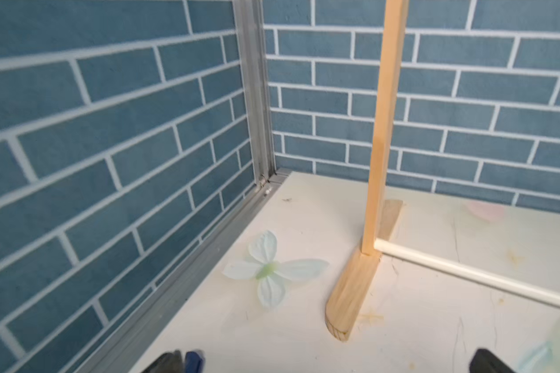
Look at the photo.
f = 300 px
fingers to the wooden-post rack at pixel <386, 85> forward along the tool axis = 7.8 inches
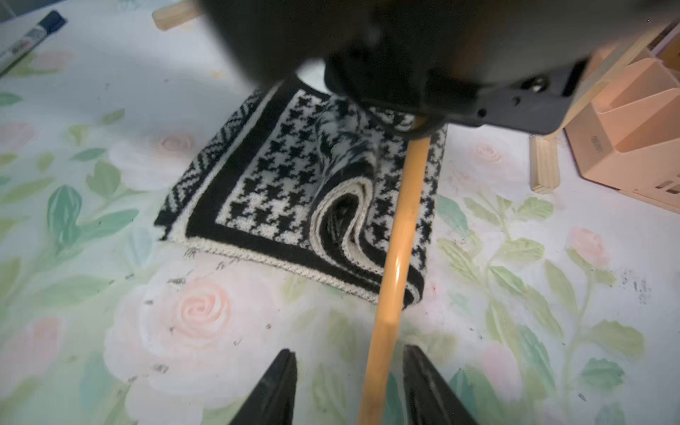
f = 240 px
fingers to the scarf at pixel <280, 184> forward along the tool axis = 6.1 inches
